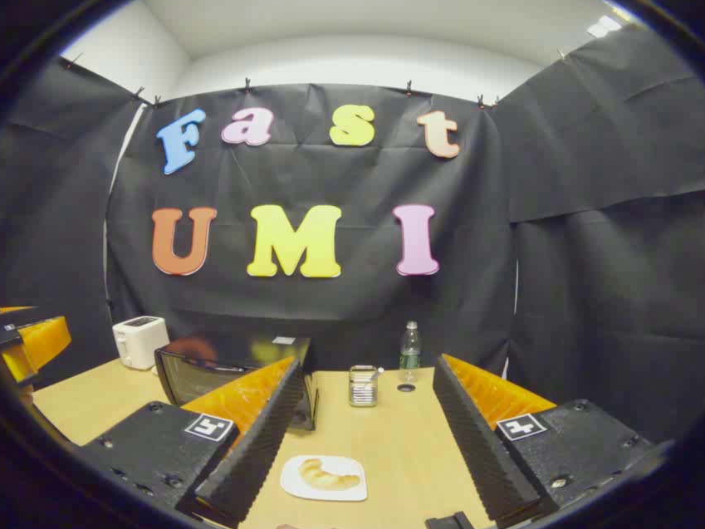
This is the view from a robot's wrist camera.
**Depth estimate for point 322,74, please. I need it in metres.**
1.108

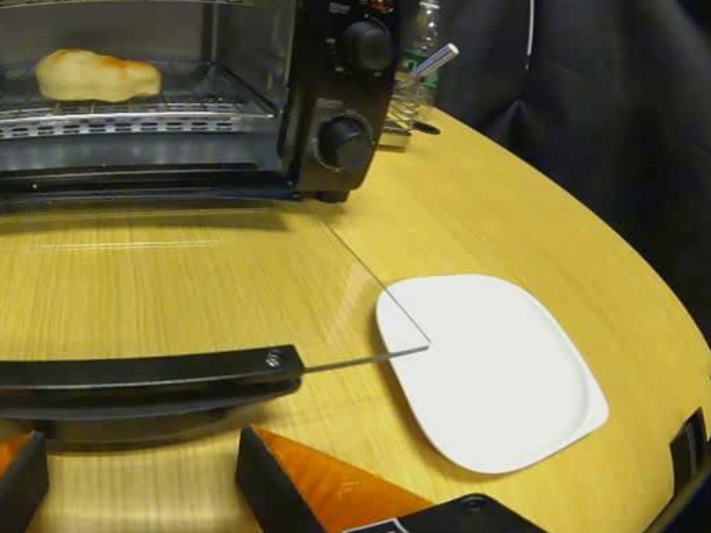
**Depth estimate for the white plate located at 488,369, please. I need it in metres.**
0.219

